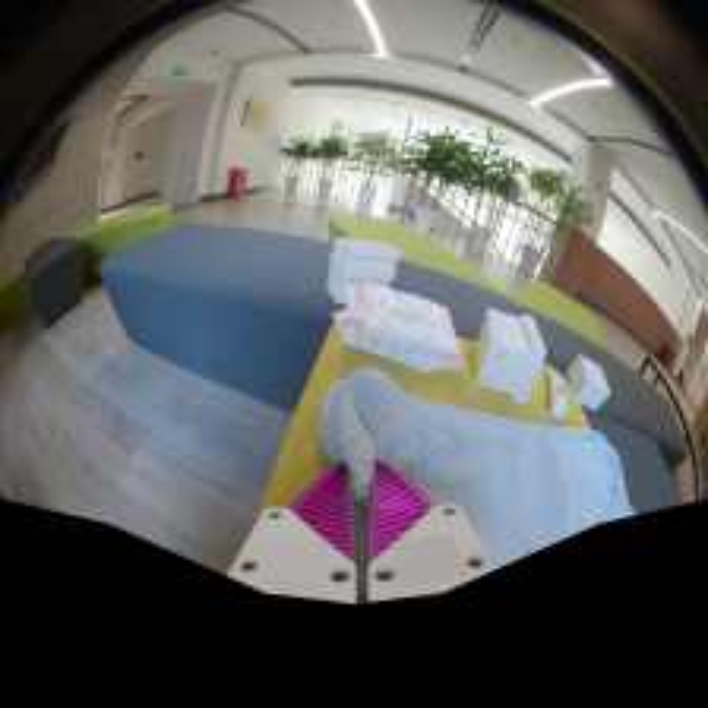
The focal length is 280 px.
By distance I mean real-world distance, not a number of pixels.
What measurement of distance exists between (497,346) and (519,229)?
16.007 feet

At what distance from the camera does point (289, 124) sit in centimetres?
448.2

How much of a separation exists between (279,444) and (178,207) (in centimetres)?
475.2

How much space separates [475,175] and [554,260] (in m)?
1.87

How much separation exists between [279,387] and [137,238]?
4.606ft

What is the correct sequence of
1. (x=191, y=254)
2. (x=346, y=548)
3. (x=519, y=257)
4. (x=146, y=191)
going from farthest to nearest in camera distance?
(x=146, y=191) → (x=519, y=257) → (x=191, y=254) → (x=346, y=548)

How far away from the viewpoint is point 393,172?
4761 millimetres

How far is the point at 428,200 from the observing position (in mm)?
4123

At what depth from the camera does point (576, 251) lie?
9.907 ft

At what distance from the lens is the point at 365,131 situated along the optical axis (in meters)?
4.50

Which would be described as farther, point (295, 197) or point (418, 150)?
point (295, 197)

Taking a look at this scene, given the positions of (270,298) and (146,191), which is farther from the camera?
(146,191)

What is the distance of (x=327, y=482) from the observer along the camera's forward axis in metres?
0.12

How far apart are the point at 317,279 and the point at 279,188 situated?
6.49m

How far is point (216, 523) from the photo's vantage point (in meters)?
0.45

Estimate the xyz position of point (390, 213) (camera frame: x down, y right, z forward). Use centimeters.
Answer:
(-271.5, 69.5, 485.9)

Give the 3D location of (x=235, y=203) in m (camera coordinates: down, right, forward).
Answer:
(-2.411, -1.920, 3.685)

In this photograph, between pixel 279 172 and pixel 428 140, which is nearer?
pixel 428 140

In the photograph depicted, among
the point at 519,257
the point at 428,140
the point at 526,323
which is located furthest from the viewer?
the point at 519,257

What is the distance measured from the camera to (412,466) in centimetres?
17.6

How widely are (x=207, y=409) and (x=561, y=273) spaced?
4.74m

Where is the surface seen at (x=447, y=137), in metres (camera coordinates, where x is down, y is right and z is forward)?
(-2.933, 1.260, 2.712)

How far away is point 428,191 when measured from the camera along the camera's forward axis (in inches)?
154.45
